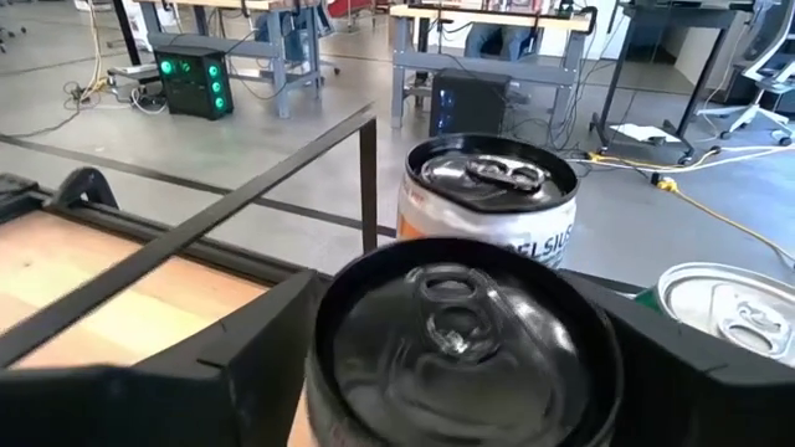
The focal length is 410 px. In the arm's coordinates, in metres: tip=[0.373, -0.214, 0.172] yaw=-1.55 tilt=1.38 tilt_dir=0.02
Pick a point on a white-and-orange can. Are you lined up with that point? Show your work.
White-and-orange can: pixel (490, 204)
Going straight down, the gripper lands at: (438, 293)
Offset right in the picture ≈ 0.015 m
Offset up in the picture ≈ 0.020 m
Picture right, in the arm's axes = (cos(yaw), sin(yaw)) = (cos(-1.55), sin(-1.55)) = (0.021, -1.000)
Picture up, in the arm's axes = (-sin(yaw), cos(yaw)) = (1.000, 0.021)
Move = offset right × picture right + offset up × picture up = 0.015 × (0.021, -1.000) + 0.020 × (1.000, 0.021) = (0.020, -0.015) m
Target = tip + move = (0.373, -0.214) + (0.020, -0.015) = (0.393, -0.229) m
Distance to move = √(0.020² + (-0.015)²) = 0.025 m
Lined up (within 0.02 m)? 0.025 ≥ 0.02, so no
